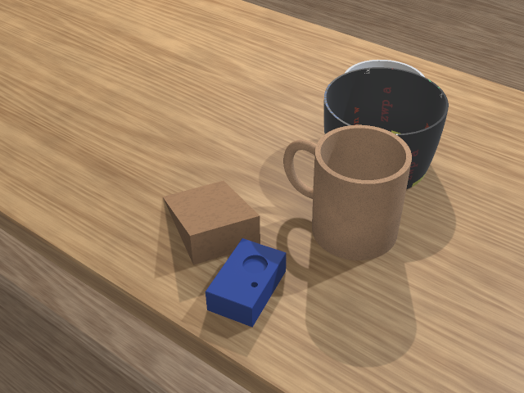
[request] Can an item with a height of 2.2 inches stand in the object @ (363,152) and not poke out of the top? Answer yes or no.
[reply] Yes
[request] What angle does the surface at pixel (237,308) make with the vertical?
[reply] 1 degree
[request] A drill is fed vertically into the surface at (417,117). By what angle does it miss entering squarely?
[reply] 82 degrees
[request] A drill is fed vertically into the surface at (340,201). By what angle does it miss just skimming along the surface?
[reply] 0 degrees
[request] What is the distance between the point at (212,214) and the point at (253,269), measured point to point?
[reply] 3.0 inches
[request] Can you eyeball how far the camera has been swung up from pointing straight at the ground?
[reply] 49 degrees
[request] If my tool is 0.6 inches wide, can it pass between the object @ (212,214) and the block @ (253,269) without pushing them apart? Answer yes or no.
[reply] No
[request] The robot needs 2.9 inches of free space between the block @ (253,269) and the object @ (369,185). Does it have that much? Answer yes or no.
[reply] No
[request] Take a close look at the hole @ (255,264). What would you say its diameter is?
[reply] 0.9 inches
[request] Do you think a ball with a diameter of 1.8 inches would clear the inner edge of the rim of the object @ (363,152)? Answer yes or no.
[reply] Yes
